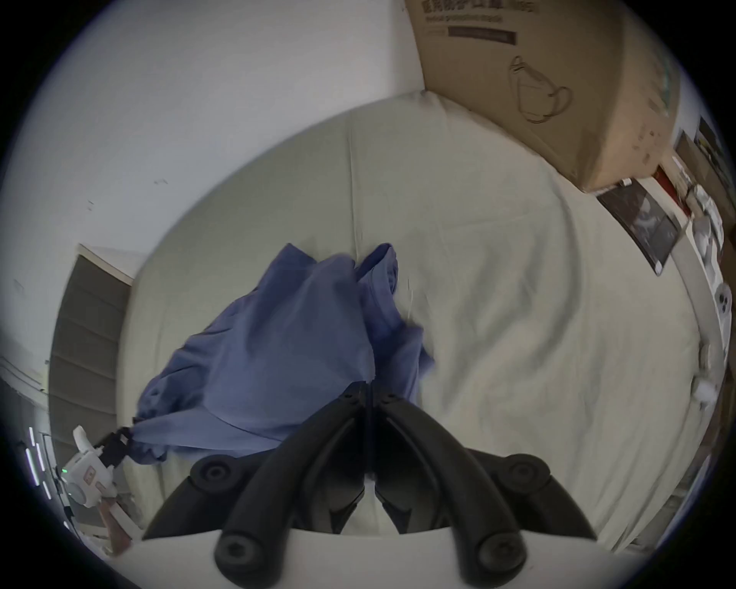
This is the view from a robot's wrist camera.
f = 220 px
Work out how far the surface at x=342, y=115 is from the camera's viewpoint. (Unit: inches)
approx. 19.5 inches
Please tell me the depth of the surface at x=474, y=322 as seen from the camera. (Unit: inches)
approx. 7.4 inches
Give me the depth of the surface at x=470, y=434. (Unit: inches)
approx. 5.8 inches
